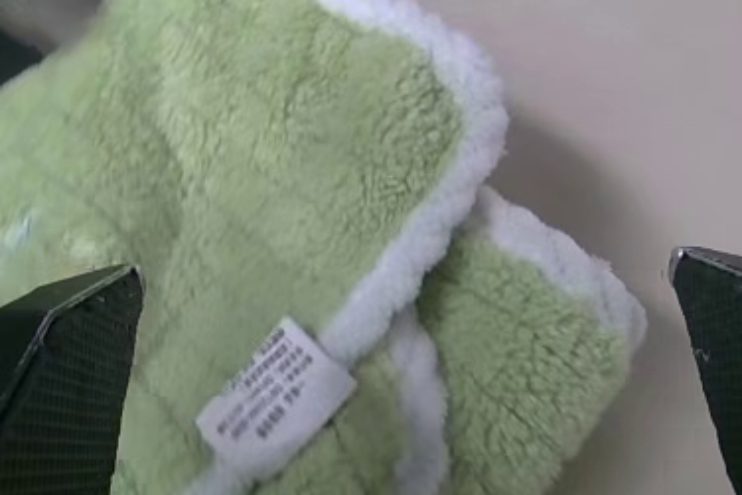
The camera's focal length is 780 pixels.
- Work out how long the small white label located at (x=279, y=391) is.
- 0.027 m
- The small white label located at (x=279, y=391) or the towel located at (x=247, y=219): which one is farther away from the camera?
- the towel
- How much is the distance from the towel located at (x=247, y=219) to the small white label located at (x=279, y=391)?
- 0.040 m
